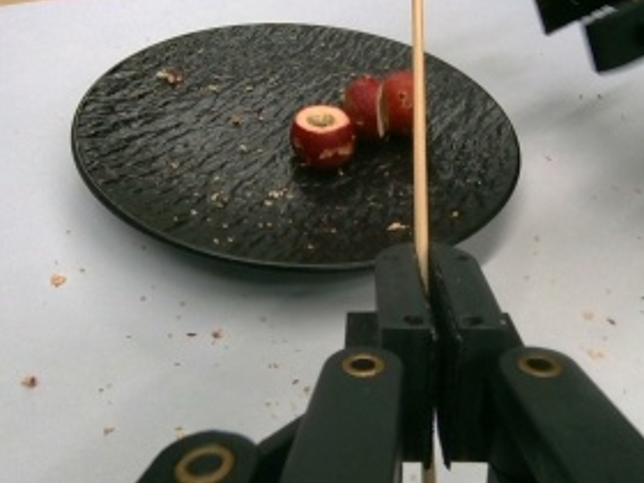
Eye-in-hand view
Question: Which side should I shove the black plate at (185, 159) from, left or right, so it slides out of the frame across the closer side edge?
Answer: right

Question: To retreat from the black plate at (185, 159), should a gripper at the image's centre head left or right in the picture?
Answer: right

